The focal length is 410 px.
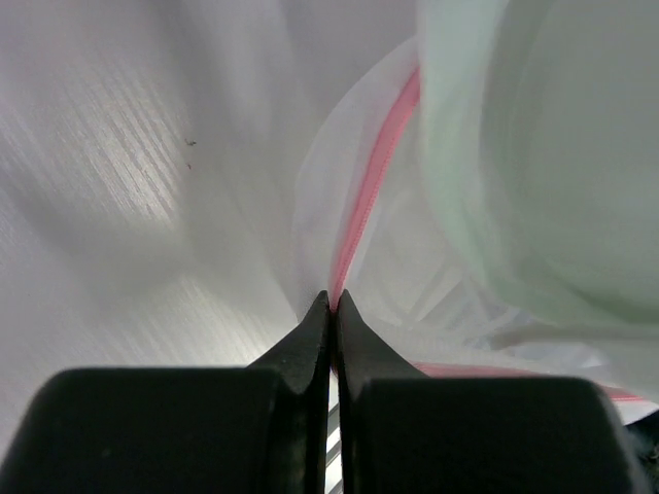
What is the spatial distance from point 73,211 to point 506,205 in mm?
243

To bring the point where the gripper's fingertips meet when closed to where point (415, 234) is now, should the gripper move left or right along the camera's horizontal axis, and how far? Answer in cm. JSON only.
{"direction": "right", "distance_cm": 5.0}

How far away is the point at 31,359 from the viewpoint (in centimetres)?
13.2

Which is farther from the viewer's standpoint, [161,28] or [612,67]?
[612,67]

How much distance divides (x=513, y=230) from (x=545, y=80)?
3.78 inches

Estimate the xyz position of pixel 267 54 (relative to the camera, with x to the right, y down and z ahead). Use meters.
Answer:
(-0.027, -0.078, 0.160)

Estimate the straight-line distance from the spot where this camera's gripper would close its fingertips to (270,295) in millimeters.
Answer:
49

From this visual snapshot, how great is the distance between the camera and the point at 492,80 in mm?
237

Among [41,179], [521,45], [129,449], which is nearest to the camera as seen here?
[129,449]

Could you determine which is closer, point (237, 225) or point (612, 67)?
point (237, 225)

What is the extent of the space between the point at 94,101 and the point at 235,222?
0.065 meters

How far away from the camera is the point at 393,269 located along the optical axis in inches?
9.59

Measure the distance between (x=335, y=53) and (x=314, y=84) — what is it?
0.060 feet

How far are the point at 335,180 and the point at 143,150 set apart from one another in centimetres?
8.8

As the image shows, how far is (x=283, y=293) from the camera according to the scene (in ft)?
0.633

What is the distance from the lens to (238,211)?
0.551 ft

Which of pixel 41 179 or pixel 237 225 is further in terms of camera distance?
pixel 237 225

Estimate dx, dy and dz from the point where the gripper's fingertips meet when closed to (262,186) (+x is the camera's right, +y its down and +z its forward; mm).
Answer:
(-30, -45, 23)

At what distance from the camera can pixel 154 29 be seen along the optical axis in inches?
5.24

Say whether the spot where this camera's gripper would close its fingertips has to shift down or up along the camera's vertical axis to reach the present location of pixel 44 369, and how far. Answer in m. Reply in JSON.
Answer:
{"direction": "down", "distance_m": 0.022}

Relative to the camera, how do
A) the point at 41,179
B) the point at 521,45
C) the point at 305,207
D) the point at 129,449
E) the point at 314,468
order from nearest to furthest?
the point at 129,449
the point at 314,468
the point at 41,179
the point at 305,207
the point at 521,45

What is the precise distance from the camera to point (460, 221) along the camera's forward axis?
256 mm

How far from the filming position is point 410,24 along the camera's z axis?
0.672 ft

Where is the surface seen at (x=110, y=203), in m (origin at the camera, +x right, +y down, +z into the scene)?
(-0.076, -0.016, 0.136)

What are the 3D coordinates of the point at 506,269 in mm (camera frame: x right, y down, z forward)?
(120, 14, 282)

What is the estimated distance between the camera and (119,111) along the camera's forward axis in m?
0.132
